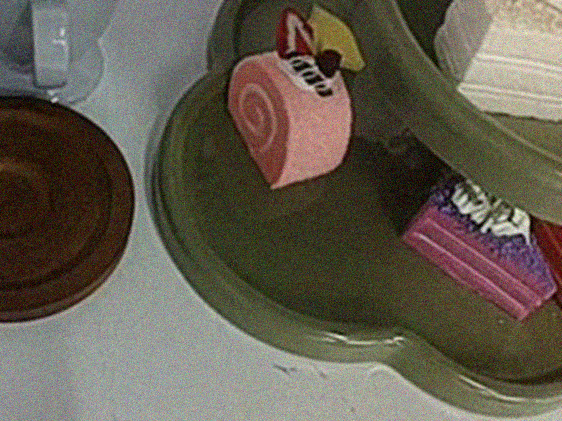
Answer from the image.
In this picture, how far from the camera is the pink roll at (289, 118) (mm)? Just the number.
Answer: 313
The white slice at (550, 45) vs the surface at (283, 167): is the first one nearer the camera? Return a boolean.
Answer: True
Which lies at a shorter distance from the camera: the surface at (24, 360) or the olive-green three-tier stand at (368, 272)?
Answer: surface at (24, 360)
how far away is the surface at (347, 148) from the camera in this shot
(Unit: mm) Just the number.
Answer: 362
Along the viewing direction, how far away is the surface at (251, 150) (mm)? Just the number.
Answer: 343
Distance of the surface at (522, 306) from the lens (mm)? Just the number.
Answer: 325
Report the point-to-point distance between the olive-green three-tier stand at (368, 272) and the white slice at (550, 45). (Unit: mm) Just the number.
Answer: 152
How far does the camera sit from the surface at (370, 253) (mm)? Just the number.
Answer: 330
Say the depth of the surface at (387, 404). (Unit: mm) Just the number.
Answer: 298
